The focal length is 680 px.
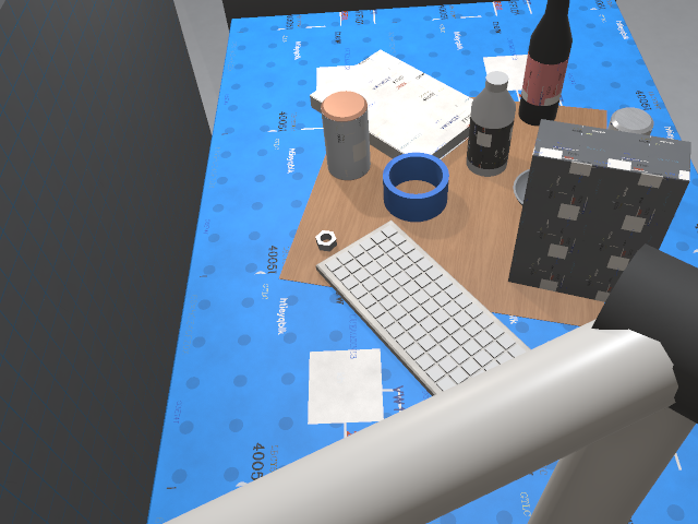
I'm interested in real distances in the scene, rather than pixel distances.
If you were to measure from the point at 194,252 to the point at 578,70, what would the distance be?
71.7 cm

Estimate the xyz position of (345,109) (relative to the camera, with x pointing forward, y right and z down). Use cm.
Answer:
(95.3, -0.5, -21.2)

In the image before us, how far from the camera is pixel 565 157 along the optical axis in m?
0.722

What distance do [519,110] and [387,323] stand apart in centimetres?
46.2

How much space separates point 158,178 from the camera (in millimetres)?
1183

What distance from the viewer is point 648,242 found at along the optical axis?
0.771 metres

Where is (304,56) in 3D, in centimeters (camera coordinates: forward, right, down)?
(124.9, -8.1, -37.5)

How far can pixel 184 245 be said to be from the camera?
52.17 inches

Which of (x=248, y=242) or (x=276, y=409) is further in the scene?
(x=248, y=242)

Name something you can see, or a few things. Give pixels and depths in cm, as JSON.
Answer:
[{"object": "book", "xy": [404, 107], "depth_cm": 109.8}, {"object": "box", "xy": [594, 205], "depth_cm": 75.4}, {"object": "nut", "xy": [326, 236], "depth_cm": 96.2}, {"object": "keyboard", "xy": [419, 309], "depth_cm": 86.3}]

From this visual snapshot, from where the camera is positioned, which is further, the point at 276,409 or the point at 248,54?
the point at 248,54

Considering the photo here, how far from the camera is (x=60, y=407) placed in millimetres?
782

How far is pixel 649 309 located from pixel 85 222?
729 millimetres

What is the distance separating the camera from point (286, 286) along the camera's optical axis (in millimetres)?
921

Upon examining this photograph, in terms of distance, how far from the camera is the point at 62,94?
828 millimetres

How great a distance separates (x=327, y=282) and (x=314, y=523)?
0.602 m

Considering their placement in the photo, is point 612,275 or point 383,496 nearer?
point 383,496

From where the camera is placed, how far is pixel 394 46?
1.250m
